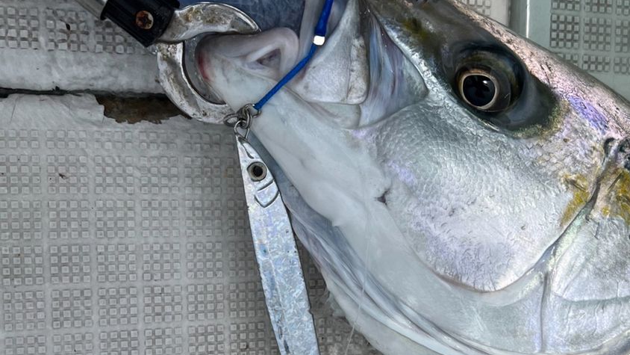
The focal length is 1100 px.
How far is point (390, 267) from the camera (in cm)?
49.8
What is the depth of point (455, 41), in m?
0.469
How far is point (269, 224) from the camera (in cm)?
53.0
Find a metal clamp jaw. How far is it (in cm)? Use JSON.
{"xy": [184, 57], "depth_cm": 49.4}
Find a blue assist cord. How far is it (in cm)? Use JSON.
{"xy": [316, 36], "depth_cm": 46.5}
